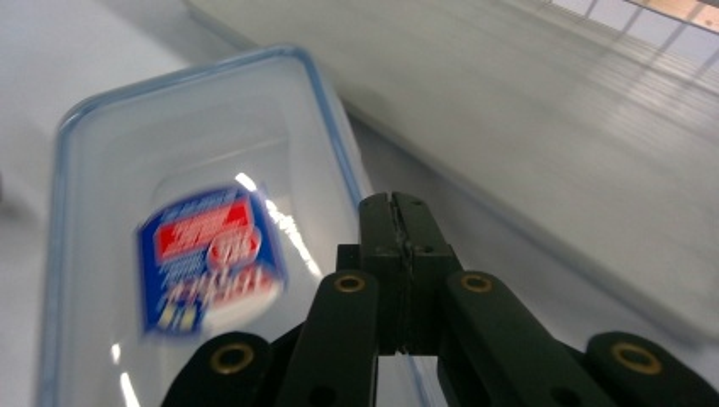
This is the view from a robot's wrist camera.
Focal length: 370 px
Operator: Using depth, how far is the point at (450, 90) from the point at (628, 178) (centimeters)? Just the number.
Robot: 11.4
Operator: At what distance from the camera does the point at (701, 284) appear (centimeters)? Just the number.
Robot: 17.7
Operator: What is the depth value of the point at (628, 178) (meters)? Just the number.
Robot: 0.203
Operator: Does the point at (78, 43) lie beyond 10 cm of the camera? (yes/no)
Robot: yes
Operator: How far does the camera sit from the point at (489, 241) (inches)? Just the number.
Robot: 7.9
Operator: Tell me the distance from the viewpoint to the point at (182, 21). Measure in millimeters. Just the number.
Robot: 294
